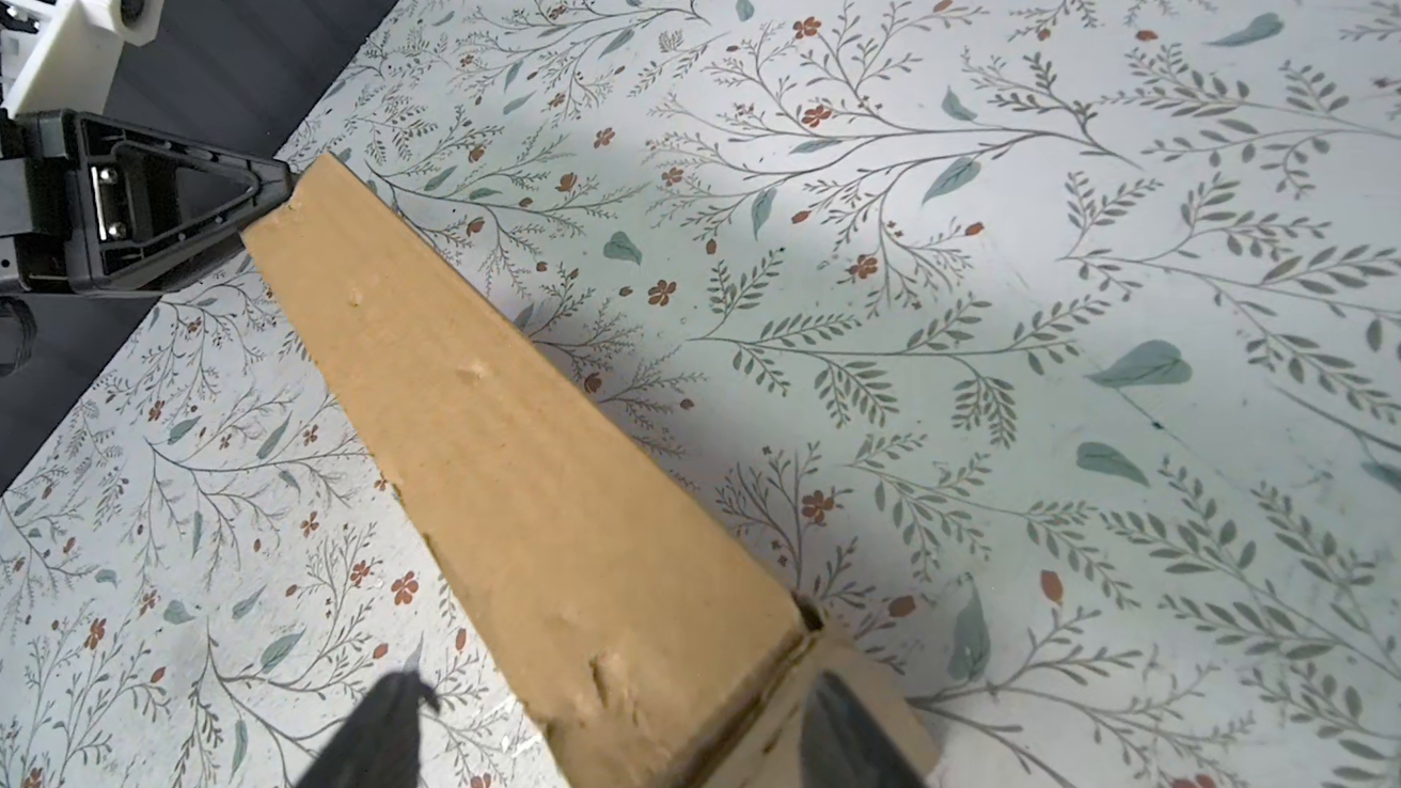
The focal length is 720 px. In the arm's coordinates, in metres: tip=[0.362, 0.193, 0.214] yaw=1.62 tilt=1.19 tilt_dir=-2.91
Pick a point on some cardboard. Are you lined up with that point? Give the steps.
Cardboard: pixel (658, 652)
Going straight down, the gripper lands at: (710, 762)
Offset right in the image: about -0.008 m
Offset up in the image: about 0.017 m
Image right, in the arm's axes = (cos(yaw), sin(yaw)) = (cos(1.62), sin(1.62)) = (-0.049, 0.999)
Image up, in the arm's axes = (-sin(yaw), cos(yaw)) = (-0.999, -0.049)
Move = offset right * image right + offset up * image up = -0.008 * (-0.049, 0.999) + 0.017 * (-0.999, -0.049) = (-0.017, -0.009) m
New position = tip + move = (0.362, 0.193) + (-0.017, -0.009) = (0.345, 0.184) m
Length of the move = sqrt((-0.017)^2 + (-0.009)^2) = 0.019 m
Lined up (within 0.02 m)? 0.019 < 0.02, so yes
